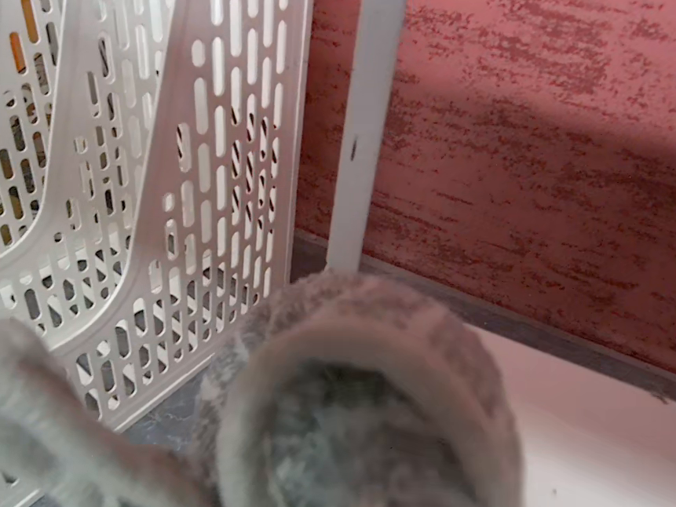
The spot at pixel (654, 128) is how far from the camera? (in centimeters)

37.4

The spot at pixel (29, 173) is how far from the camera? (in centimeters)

37.4

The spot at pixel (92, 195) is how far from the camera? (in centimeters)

32.8

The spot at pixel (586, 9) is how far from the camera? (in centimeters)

35.5

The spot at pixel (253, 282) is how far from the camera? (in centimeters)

37.6

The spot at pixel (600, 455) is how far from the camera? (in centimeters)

14.5

